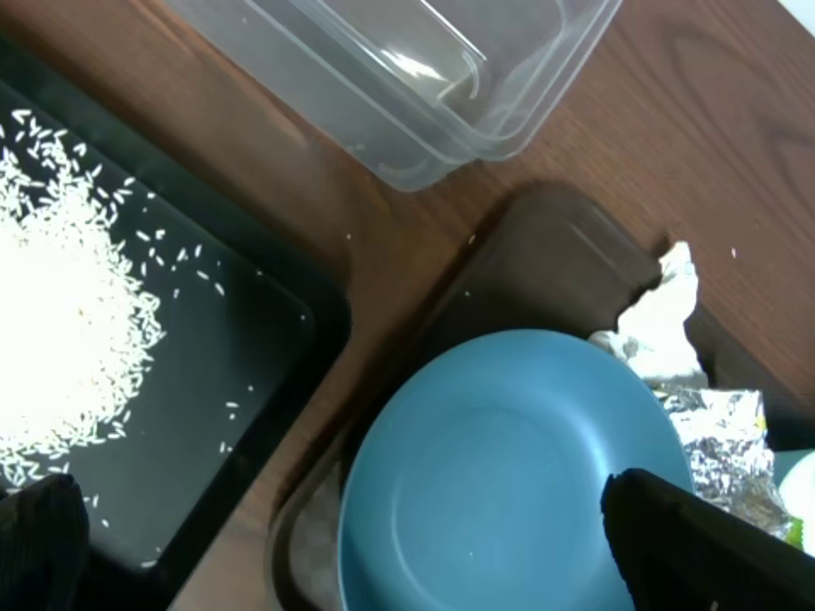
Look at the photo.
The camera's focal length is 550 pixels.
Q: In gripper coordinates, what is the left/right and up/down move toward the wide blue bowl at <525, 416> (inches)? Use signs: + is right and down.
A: [4.2, 5.0]
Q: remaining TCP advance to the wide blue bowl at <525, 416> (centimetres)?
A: 19.2
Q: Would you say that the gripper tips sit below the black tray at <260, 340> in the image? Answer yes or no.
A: Yes.
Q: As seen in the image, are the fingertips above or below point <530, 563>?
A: Above.
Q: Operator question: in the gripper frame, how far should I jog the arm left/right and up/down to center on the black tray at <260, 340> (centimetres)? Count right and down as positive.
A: [-4.3, 7.2]
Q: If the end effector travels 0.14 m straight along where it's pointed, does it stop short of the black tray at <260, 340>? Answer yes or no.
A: Yes.
